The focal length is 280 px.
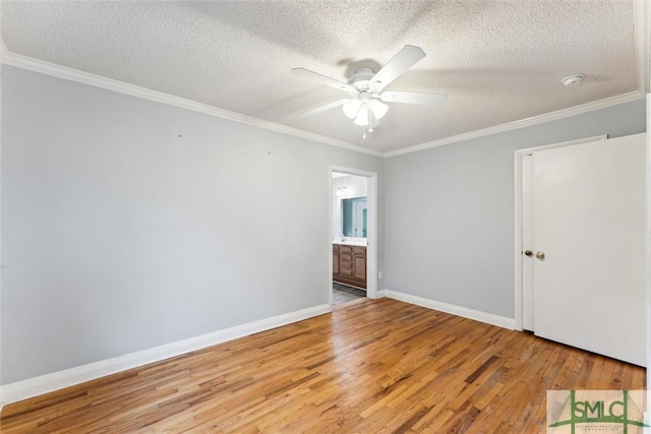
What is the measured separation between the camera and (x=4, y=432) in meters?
1.71

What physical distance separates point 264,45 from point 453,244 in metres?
3.33

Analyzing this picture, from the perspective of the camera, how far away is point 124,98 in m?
2.46

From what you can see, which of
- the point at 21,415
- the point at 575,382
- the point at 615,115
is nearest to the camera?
the point at 21,415

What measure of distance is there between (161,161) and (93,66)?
827 millimetres

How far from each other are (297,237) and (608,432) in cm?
304

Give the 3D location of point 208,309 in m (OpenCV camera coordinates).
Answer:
(-1.21, 0.95, 2.89)

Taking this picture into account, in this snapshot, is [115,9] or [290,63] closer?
[115,9]

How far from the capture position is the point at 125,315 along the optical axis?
95.4 inches

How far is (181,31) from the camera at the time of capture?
174 centimetres

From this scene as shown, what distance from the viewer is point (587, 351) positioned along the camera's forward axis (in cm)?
273

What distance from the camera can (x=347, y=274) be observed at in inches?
216

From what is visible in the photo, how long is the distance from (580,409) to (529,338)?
119 centimetres

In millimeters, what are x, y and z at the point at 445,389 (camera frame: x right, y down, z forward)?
(907, 1312, 2137)

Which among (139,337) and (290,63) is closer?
(290,63)

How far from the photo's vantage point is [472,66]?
2.11 meters

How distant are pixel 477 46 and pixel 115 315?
3.44m

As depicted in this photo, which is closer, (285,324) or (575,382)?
(575,382)

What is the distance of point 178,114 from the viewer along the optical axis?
9.02 ft

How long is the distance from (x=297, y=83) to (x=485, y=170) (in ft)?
8.59

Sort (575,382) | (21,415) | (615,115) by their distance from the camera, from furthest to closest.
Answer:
1. (615,115)
2. (575,382)
3. (21,415)

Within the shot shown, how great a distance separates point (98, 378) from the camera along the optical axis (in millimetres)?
2275

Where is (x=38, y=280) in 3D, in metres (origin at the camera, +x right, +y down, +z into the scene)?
(-2.13, 0.47, 2.09)
